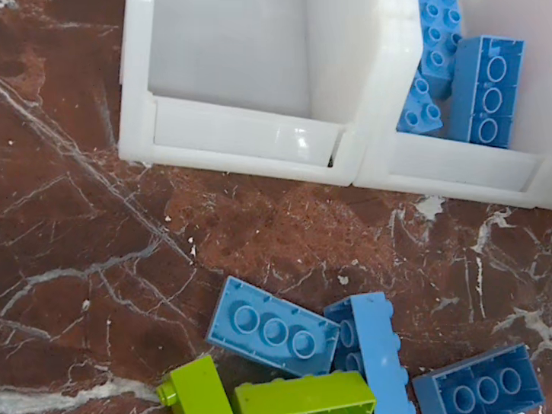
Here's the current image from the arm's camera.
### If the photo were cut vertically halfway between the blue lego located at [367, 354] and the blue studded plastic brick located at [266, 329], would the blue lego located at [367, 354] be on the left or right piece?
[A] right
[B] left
[A] right

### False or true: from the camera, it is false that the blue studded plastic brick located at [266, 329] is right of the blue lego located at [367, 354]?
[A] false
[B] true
[B] true

